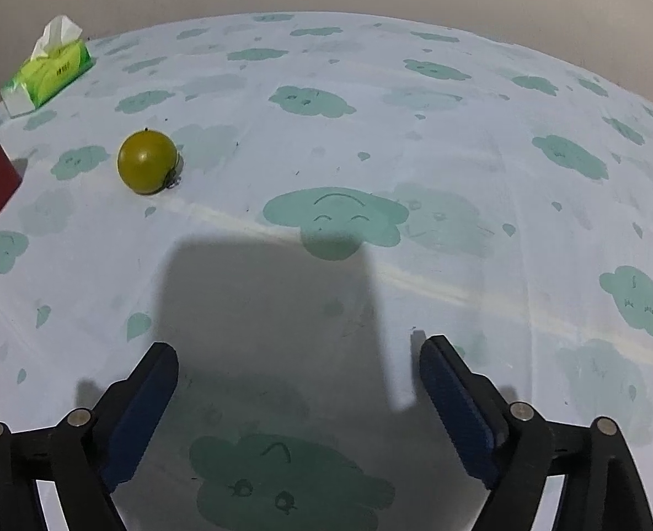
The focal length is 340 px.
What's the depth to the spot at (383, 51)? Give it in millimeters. about 303 mm
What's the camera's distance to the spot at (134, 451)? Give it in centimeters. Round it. about 7 cm
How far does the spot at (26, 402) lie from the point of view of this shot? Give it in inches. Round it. about 4 in
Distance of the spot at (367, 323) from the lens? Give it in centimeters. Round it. about 13 cm
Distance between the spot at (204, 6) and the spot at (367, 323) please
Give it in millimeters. about 873 mm
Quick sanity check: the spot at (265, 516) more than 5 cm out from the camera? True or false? true
